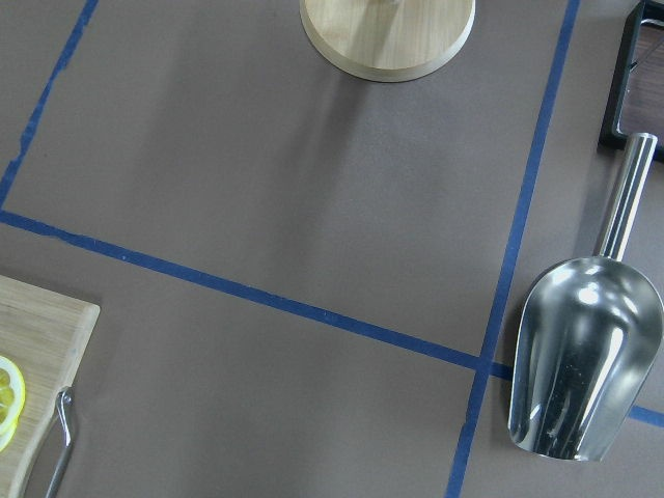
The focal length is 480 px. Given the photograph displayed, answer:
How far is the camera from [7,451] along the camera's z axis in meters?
0.328

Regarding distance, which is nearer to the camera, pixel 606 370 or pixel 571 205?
pixel 606 370

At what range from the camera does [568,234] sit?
0.378 meters

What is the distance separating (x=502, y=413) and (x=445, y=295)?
0.095m

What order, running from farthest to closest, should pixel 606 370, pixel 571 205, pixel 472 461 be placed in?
pixel 571 205
pixel 472 461
pixel 606 370

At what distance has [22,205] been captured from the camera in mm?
375

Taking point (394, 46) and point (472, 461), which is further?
point (394, 46)

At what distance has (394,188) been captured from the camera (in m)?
0.383

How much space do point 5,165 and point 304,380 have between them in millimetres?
292

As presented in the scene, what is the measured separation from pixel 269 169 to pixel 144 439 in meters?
0.221

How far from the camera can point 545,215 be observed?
14.99 inches

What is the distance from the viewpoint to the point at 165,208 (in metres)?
0.377

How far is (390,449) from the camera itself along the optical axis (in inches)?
13.65

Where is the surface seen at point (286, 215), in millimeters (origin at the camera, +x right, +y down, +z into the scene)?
(-37, -25, 378)

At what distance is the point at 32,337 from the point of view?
1.125 feet

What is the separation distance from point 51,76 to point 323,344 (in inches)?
12.38

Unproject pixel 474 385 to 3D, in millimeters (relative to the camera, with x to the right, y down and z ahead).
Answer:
(105, 102, 356)

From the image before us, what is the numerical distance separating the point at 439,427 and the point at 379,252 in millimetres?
136

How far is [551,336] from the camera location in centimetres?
33.2

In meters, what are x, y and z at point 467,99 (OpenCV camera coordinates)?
(0.111, -0.123, 0.398)

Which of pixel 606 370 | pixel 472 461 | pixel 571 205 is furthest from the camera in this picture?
pixel 571 205

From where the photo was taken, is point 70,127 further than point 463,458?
Yes

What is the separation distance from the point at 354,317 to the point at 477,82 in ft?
0.728
